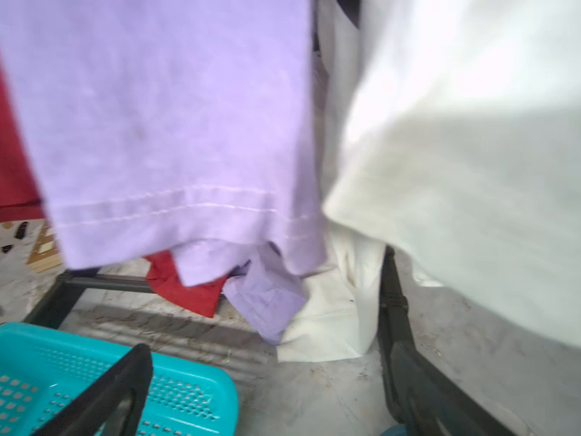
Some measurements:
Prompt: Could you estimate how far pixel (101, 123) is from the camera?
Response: 2.8 in.

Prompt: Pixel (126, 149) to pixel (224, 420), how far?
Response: 8.9 in.

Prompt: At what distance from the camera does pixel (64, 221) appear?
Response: 3.0 in.

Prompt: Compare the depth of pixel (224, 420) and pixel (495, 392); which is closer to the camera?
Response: Pixel (224, 420).

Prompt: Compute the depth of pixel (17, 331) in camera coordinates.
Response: 10.9 in.

